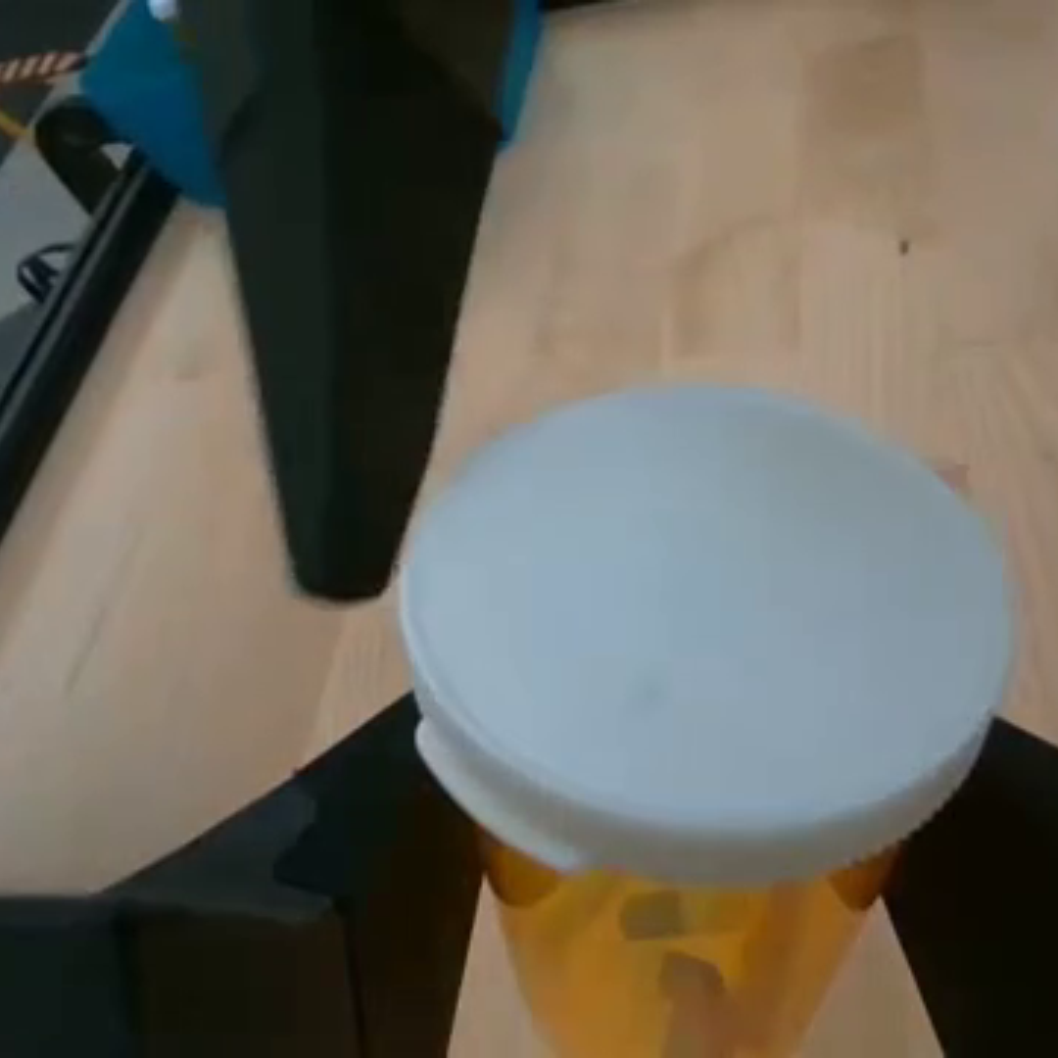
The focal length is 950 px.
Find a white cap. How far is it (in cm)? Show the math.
Position in the image: (706, 598)
Edges: (407, 636), (1009, 636)
Size in the image = 1009 - 407 = 602 px
Real size ~ 4.3 cm
Distance = focal length * real size / size in the image = 950 * 4.3 / 602 = 6.8 cm
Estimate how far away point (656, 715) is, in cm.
6.2
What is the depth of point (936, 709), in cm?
6.2
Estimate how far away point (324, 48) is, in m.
0.070
